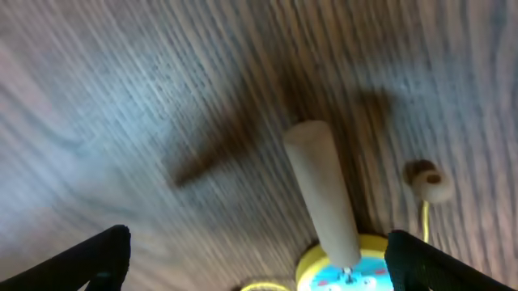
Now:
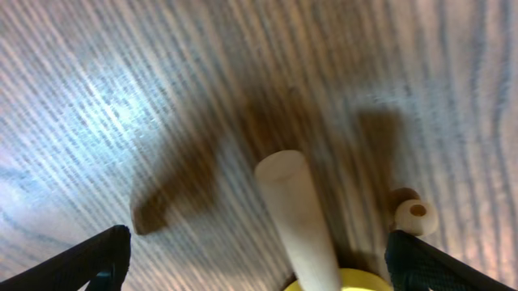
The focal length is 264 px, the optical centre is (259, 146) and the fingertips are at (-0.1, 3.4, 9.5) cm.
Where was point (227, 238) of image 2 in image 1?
[254, 204]
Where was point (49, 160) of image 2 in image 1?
[101, 131]
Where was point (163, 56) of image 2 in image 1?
[203, 35]
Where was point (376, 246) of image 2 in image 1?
[393, 213]
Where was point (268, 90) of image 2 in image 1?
[296, 66]
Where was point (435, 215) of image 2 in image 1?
[451, 185]
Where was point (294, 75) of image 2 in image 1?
[320, 51]
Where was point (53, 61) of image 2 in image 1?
[107, 42]
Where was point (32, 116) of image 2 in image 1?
[88, 91]
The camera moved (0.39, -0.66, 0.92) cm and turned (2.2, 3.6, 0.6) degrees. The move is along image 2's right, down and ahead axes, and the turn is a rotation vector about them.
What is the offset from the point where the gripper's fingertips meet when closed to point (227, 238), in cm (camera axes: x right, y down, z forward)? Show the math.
Same point in image 1: (254, 204)
Lens distortion: small
Corrected for the turn = (254, 204) rotated by (-2.2, -3.6, -0.6) degrees = (238, 215)
Disparity in y = 215 − 238 = -23 px
Pixels from centre = 215 − 146 = 69 px
Depth = (focal length × move down − pixels from centre × move ahead) ÷ disparity = (264 × (-0.66) − 69 × 0.92) ÷ (-23) = (-174.24 − 63.48) ÷ (-23) = -237.72 ÷ (-23) = 10.3 cm
Right of the camera = (x − centre x) × depth ÷ focal length = (227 − 259) × 10.3 ÷ 264 = -1.2 cm
Down from the camera = (y − centre y) × depth ÷ focal length = (238 − 146) × 10.3 ÷ 264 = 3.6 cm
From the fingertips = (right, down, depth) − fingertips = (-1.2, 3.6, 10.3) − (-0.1, 3.4, 9.5) = (-1.1, 0.2, 0.8) cm
Between the fingers? maybe
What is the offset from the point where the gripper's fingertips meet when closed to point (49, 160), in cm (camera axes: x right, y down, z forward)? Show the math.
Same point in image 1: (101, 131)
Lens distortion: small
Corrected for the turn = (101, 131) rotated by (-2.2, -3.6, -0.6) degrees = (78, 143)
Disparity in x = 78 − 49 = 29 px
Pixels from centre = 78 − 259 = -181 px
Depth = (focal length × move right − pixels from centre × move ahead) ÷ disparity = (264 × 0.39 − (-181) × 0.92) ÷ 29 = (102.96 − (-166.52)) ÷ 29 = 269.48 ÷ 29 = 9.3 cm
Right of the camera = (x − centre x) × depth ÷ focal length = (49 − 259) × 9.3 ÷ 264 = -7.4 cm
Down from the camera = (y − centre y) × depth ÷ focal length = (160 − 146) × 9.3 ÷ 264 = 0.5 cm
From the fingertips = (right, down, depth) − fingertips = (-7.4, 0.5, 9.3) − (-0.1, 3.4, 9.5) = (-7.3, -2.9, -0.2) cm
Between the fingers? no
